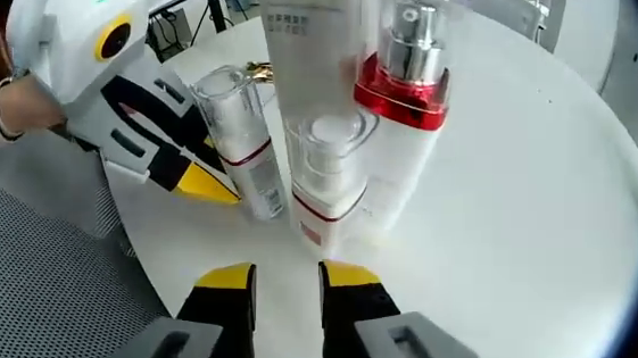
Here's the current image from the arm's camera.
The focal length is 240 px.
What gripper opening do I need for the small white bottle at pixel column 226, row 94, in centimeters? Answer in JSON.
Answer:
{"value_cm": 3.1}
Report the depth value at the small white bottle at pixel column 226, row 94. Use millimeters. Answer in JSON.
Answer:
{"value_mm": 104}
